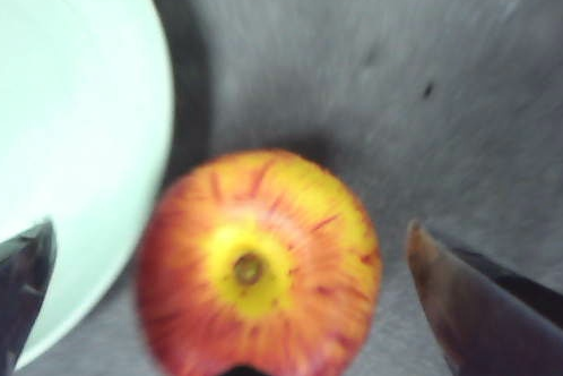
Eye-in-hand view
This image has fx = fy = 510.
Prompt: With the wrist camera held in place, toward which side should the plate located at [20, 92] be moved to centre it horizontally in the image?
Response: right

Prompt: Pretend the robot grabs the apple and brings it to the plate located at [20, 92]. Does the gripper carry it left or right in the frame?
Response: left

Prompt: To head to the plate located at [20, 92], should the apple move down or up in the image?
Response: up

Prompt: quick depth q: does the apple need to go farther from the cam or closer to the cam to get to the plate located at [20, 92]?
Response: farther

